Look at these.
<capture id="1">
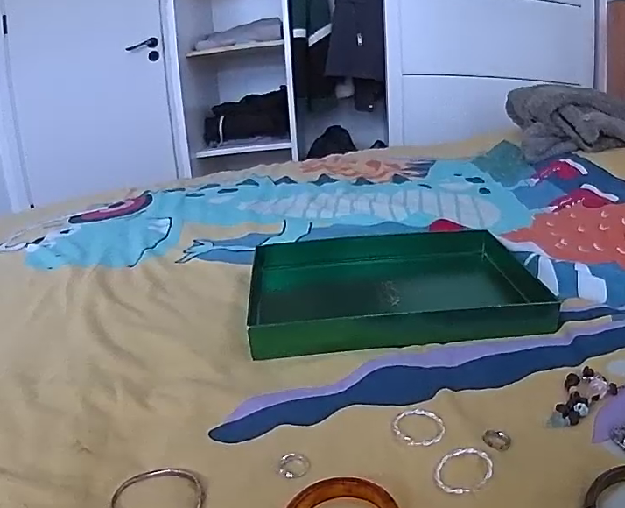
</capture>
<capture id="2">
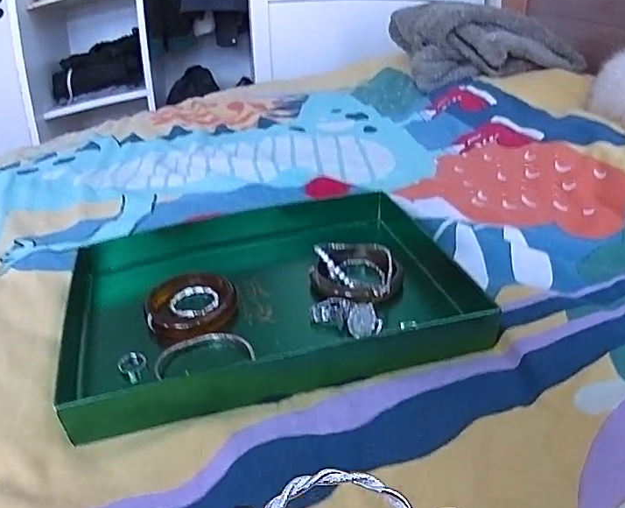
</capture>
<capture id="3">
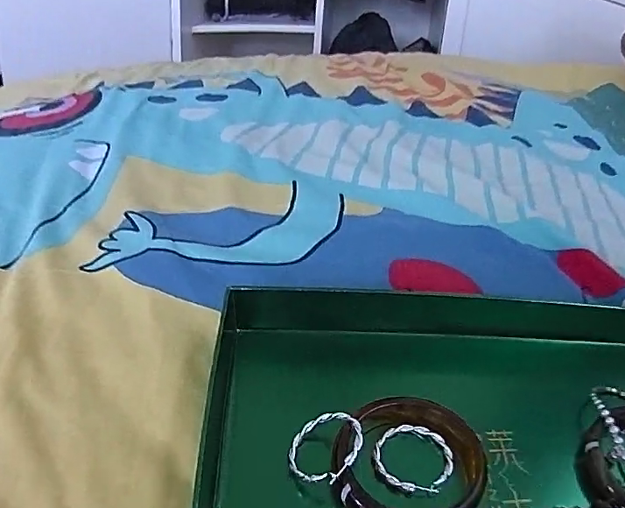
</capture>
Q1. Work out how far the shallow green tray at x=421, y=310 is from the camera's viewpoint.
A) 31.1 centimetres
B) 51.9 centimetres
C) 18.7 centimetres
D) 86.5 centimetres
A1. A) 31.1 centimetres

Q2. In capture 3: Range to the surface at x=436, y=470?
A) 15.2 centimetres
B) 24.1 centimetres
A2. B) 24.1 centimetres

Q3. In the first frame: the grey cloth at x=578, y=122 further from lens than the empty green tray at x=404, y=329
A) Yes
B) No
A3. A) Yes

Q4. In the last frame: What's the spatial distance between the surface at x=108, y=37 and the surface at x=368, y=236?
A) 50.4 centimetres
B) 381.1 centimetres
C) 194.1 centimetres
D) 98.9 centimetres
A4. C) 194.1 centimetres

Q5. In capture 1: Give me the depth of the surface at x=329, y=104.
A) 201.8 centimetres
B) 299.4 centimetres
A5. A) 201.8 centimetres

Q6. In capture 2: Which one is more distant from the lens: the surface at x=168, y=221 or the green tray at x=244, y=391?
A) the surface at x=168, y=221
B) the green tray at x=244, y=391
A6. A) the surface at x=168, y=221

